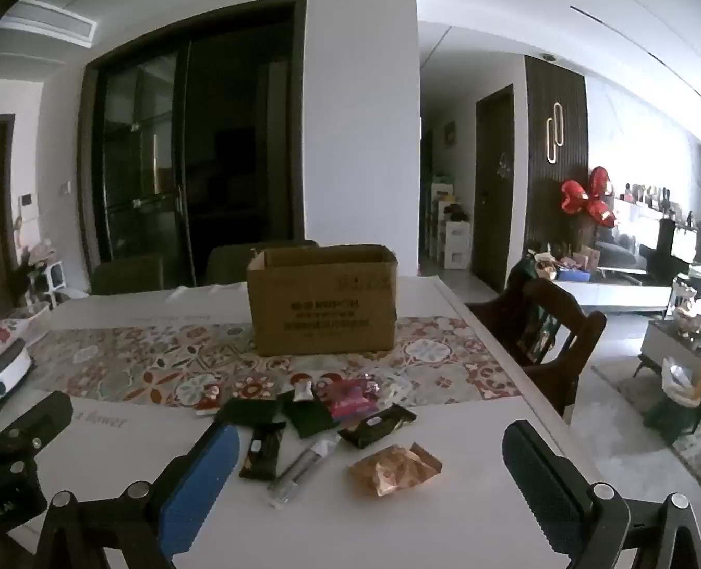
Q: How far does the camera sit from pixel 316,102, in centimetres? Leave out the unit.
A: 145.3
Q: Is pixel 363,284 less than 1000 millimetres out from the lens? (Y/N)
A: Y
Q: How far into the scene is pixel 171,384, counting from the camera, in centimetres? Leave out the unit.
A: 43.5
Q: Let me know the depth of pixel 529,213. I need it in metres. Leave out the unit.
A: 2.376
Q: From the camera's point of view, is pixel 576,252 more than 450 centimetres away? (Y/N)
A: N
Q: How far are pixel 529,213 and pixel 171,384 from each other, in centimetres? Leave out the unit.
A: 274.7
